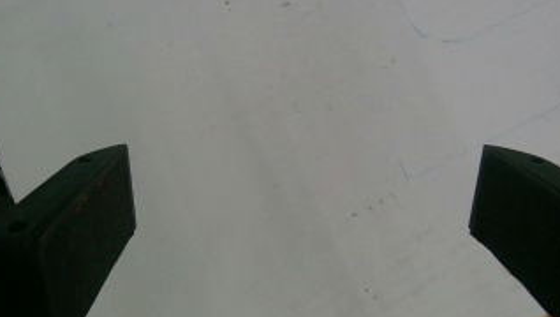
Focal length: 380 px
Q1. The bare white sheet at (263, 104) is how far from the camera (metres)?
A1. Approximately 0.263 m

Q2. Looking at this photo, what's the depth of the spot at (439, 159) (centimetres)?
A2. Approximately 27.0 cm

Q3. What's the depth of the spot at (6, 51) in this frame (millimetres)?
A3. Approximately 253 mm

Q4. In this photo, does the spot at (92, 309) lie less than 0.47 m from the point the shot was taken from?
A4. Yes

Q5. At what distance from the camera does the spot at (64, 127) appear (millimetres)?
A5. Approximately 254 mm

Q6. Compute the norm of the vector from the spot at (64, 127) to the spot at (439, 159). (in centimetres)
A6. Approximately 25.9 cm

